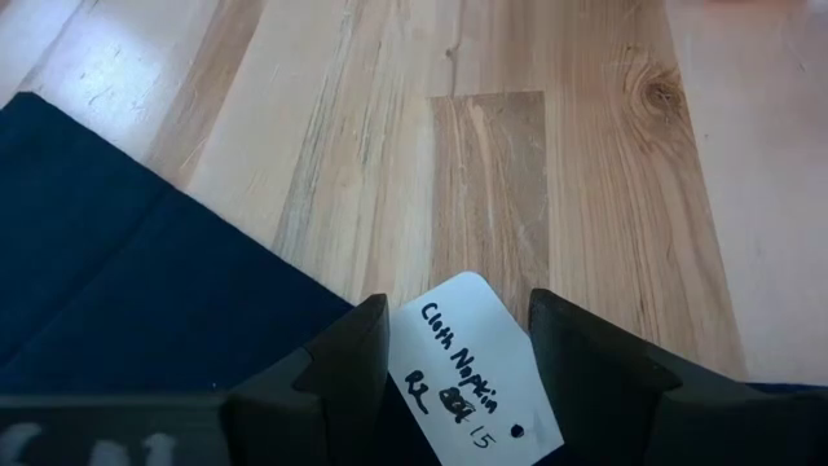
Query: Where does the white tag seen at (472, 369) sit laterally compared with the fingertips?
Result: right by 0.3 cm
Query: Need depth of the white tag seen at (472, 369) from the camera.
Result: 10.2 cm
